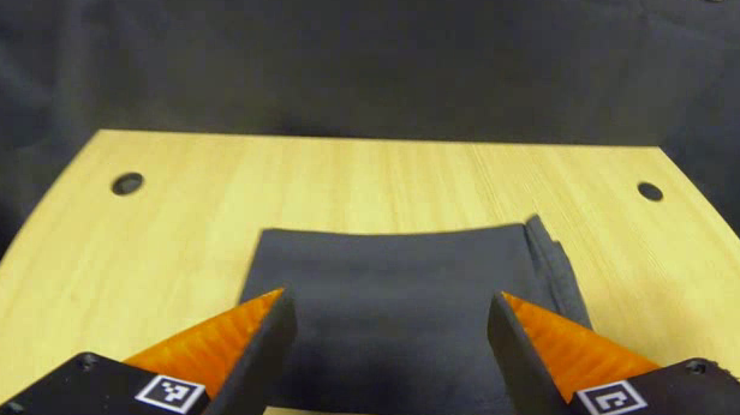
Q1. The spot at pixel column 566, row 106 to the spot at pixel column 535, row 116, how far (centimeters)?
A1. approx 5.3 cm

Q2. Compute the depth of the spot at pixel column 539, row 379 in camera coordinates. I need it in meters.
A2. Roughly 0.092 m.

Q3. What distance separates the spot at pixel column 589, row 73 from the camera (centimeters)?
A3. About 43.9 cm from the camera.

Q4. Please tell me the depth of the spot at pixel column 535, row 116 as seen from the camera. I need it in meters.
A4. It's roughly 0.526 m from the lens.

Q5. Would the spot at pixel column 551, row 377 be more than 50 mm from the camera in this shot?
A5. Yep

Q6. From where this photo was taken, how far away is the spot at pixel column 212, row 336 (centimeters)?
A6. I'd say 11.9 cm.

